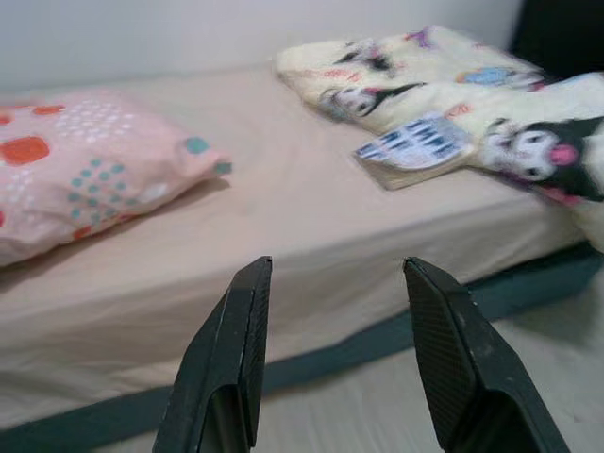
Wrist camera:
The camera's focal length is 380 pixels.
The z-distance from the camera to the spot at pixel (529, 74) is 991 mm.
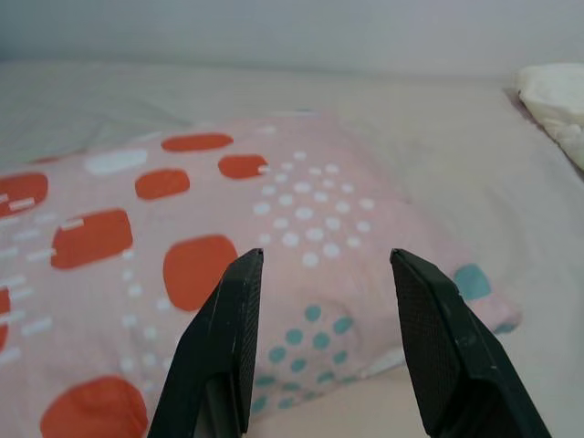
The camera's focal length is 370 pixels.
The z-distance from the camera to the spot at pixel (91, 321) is 241 mm.
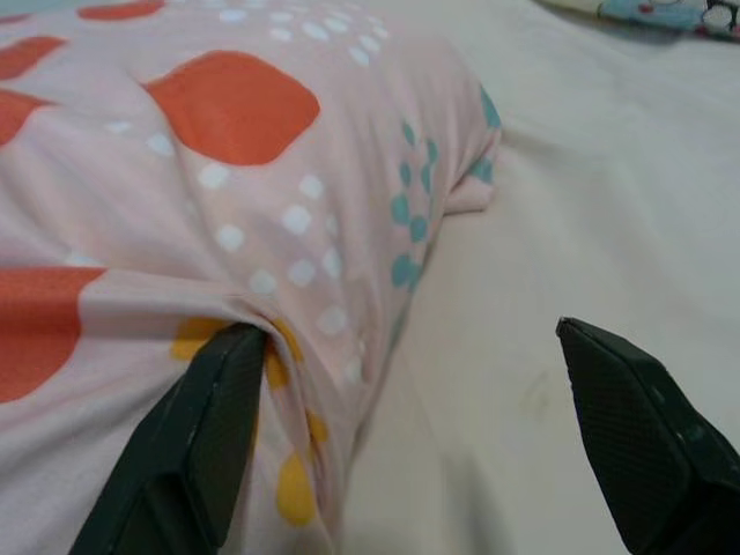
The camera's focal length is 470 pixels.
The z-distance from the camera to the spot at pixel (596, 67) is 418 mm.
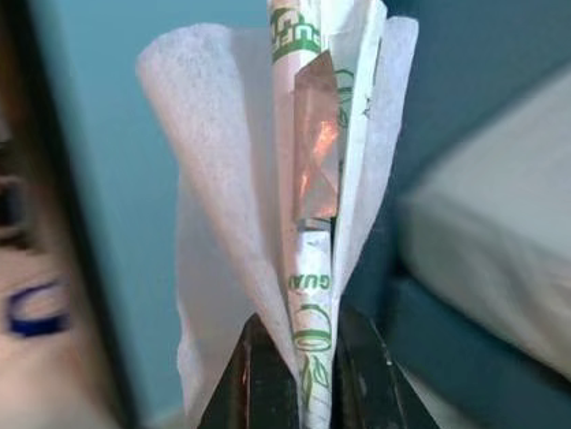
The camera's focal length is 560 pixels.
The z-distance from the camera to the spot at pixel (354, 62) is 90 mm.
